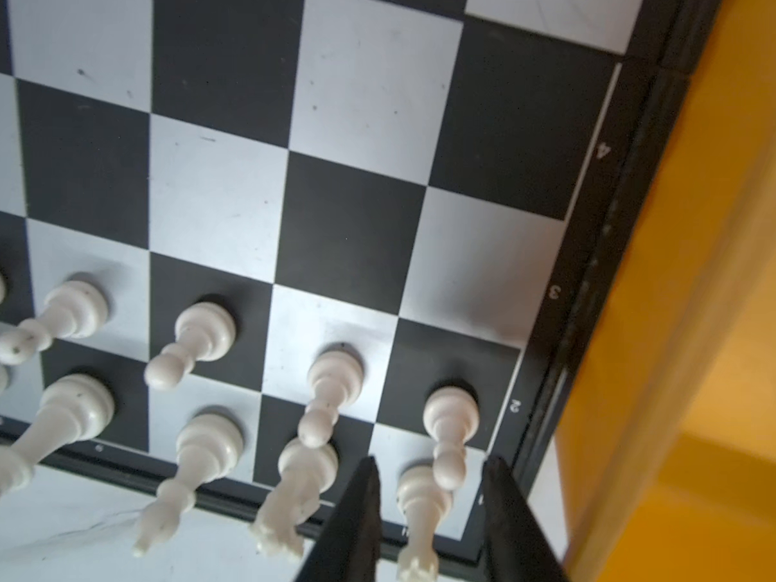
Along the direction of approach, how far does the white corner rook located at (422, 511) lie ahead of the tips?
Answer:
1.6 cm
